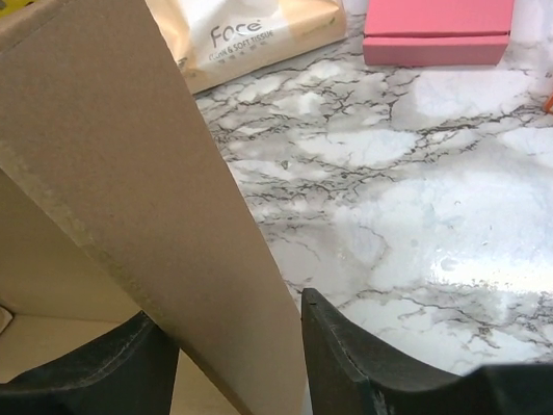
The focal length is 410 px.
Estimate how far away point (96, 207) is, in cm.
8.3
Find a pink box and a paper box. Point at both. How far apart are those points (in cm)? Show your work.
Pink box: pixel (413, 29), depth ≈ 24.1 cm
Paper box: pixel (82, 201), depth ≈ 8.0 cm
Offset in the image plane ≈ 17.5 cm
Depth offset = 24.1 - 8.0 = 16.1 cm
Distance = sqrt(offset in the image plane^2 + depth offset^2) = sqrt(17.5^2 + 16.1^2) = 23.8 cm
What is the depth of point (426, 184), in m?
0.25
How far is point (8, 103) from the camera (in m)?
0.07
